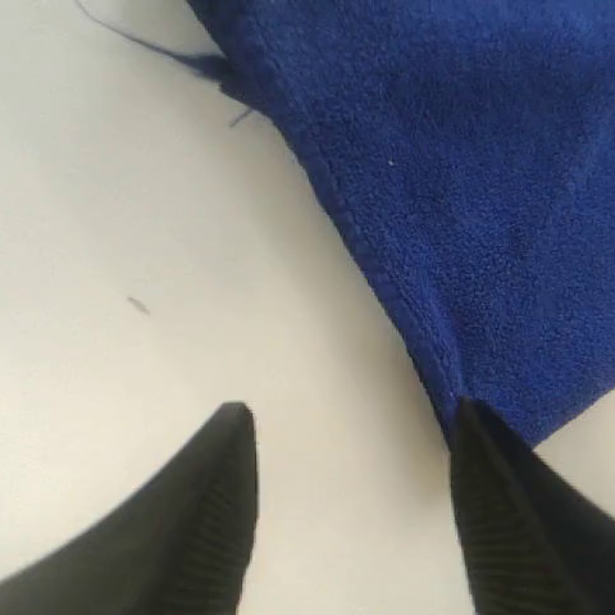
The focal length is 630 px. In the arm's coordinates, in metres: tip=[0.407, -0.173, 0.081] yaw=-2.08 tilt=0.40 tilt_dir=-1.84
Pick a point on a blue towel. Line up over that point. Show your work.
Blue towel: at (531, 169)
Where the gripper would land: (254, 325)
Gap right in the image ≈ 0.083 m
Gap up in the image ≈ 0.044 m
Image right, in the arm's axes = (cos(yaw), sin(yaw)) = (cos(-2.08), sin(-2.08)) = (-0.487, -0.873)
Image up, in the arm's axes = (-sin(yaw), cos(yaw)) = (0.873, -0.487)
Move = gap right × image right + gap up × image up = 0.083 × (-0.487, -0.873) + 0.044 × (0.873, -0.487) = (-0.002, -0.094) m
New position = tip + move = (0.407, -0.173) + (-0.002, -0.094) = (0.405, -0.267) m
Length of the move = √((-0.002)² + (-0.094)²) = 0.094 m
Lined up already (within 0.02 m)? 0.094 ≥ 0.02, so no
